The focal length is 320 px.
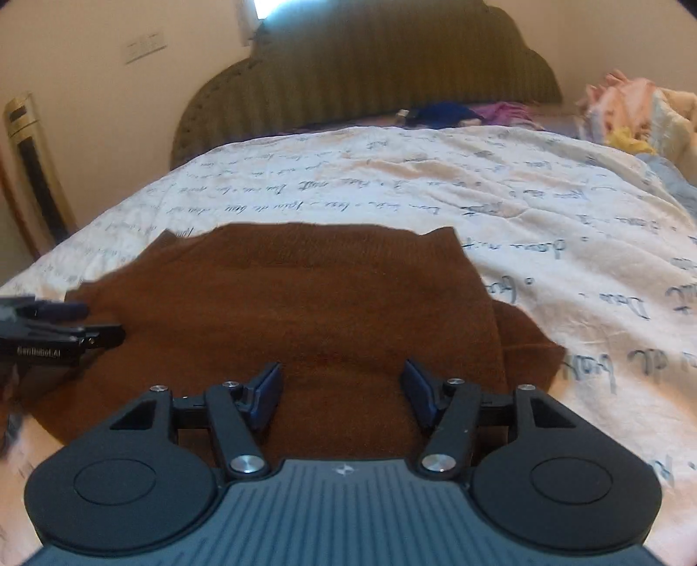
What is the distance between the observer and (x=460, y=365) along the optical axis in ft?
0.46

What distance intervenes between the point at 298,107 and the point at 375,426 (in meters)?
1.22

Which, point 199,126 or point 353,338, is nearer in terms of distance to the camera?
point 353,338

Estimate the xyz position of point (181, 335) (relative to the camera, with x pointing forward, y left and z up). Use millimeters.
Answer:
(202, 111, -29)

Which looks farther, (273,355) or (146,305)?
(146,305)

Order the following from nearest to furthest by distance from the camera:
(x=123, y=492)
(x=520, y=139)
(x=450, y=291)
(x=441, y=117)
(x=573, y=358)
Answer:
(x=123, y=492)
(x=573, y=358)
(x=450, y=291)
(x=520, y=139)
(x=441, y=117)

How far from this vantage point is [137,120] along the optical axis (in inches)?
34.48

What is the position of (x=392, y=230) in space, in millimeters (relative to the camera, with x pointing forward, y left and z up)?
(281, -41, 56)

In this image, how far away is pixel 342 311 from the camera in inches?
7.73

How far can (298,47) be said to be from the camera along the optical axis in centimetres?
94.1

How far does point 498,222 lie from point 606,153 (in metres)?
0.27

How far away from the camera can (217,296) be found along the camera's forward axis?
23.6cm

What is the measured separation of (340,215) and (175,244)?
0.626 feet

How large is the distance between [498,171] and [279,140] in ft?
1.57

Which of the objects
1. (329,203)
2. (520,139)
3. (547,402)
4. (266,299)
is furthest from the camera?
(520,139)

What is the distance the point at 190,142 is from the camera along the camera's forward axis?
0.99 metres

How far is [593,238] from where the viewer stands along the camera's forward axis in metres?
0.20

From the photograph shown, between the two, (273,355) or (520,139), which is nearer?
(273,355)

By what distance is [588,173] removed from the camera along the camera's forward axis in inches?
12.31

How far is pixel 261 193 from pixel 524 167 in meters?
0.38

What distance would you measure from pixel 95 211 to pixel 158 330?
111.1 centimetres

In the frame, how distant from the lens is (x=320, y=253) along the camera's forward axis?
26.5 cm

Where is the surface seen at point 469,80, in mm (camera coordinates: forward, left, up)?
(1229, -591, 1013)
